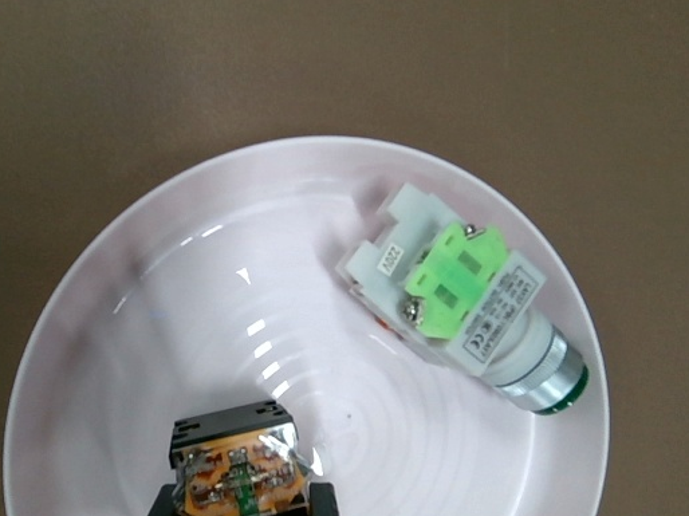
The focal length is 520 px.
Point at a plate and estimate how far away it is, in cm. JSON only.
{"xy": [207, 303], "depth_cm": 14.8}
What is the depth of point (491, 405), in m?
0.169
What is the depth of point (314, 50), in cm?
15.8
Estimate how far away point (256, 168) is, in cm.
14.2
